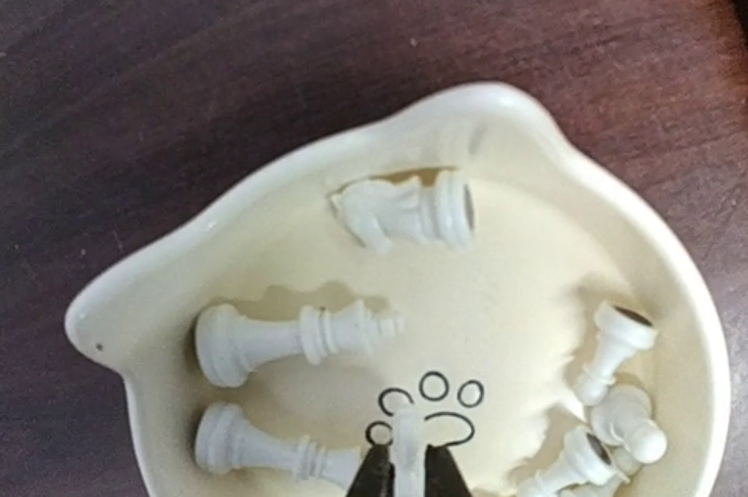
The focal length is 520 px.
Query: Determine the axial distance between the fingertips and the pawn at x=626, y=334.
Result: 2.1 centimeters
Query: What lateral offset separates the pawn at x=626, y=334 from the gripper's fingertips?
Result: 4.7 centimeters right
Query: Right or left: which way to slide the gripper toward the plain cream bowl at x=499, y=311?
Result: right
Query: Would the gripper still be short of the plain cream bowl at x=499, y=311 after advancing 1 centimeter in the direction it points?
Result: yep
